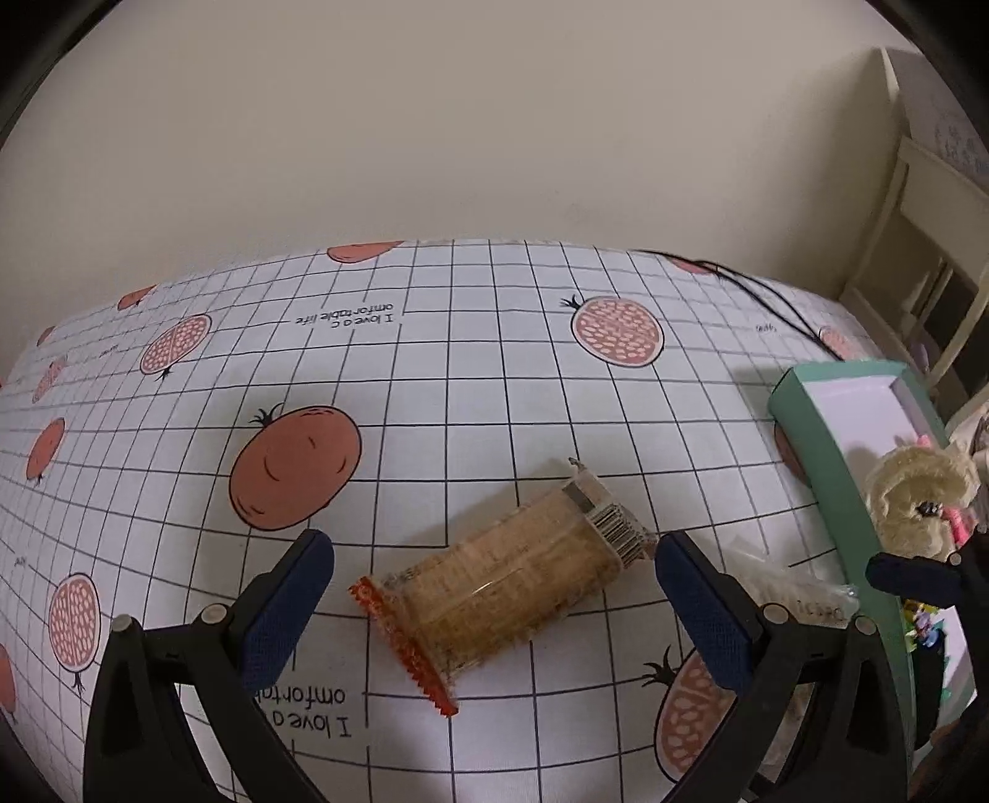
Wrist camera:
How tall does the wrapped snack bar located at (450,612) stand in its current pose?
around 2.6 centimeters

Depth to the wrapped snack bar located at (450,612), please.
around 10.4 centimeters

